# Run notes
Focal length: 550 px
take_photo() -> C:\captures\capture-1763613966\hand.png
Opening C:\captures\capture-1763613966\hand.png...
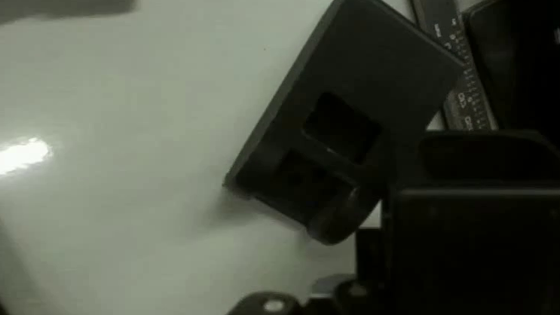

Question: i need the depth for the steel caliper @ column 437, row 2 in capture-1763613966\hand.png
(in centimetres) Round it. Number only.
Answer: 21

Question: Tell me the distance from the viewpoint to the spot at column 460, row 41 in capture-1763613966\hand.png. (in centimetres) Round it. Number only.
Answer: 21

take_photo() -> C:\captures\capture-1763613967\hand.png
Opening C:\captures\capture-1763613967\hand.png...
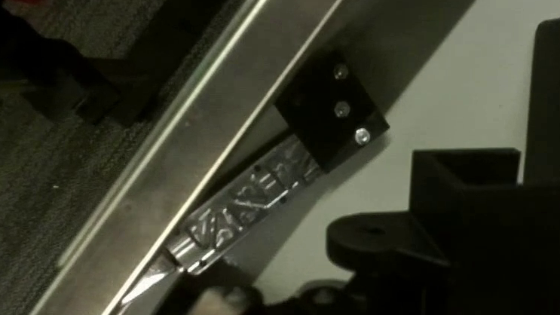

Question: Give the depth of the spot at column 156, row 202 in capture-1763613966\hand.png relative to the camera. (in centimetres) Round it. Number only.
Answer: 22

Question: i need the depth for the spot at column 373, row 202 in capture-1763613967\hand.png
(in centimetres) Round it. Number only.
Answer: 22

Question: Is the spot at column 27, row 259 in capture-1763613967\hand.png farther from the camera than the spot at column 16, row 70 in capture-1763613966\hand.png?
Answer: yes

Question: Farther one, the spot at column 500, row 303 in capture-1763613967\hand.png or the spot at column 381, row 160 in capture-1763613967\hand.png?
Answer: spot at column 381, row 160 in capture-1763613967\hand.png

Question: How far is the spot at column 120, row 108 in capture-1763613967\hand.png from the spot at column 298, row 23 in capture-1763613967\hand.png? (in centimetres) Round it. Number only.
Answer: 20

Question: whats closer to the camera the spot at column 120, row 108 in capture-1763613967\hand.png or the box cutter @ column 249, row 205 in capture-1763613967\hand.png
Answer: box cutter @ column 249, row 205 in capture-1763613967\hand.png

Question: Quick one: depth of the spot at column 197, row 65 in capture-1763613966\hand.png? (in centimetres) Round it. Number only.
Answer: 21

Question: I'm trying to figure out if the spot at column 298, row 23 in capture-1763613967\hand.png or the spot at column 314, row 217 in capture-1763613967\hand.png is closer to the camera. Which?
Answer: spot at column 298, row 23 in capture-1763613967\hand.png

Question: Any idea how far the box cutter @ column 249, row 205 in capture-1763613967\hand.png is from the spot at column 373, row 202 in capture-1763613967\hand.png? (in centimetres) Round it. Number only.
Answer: 5

